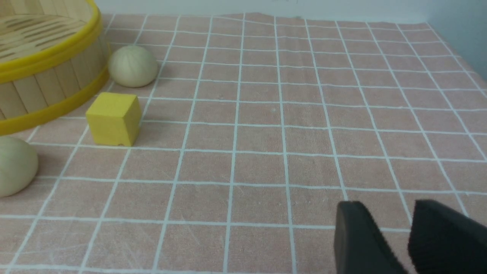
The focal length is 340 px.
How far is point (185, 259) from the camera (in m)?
0.244
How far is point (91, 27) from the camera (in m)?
0.365
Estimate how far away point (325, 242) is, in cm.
25.7
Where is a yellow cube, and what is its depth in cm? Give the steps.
Position in the image: (114, 113)
Opposite edges: (112, 145), (114, 93)
Apparent span = √((114 − 112)² + (145 − 93)²) = 52 px
Actual span ≈ 4.9 cm
Depth = focal length × actual span ÷ apparent span = 340 × 4.9 ÷ 52 = 32.0 cm
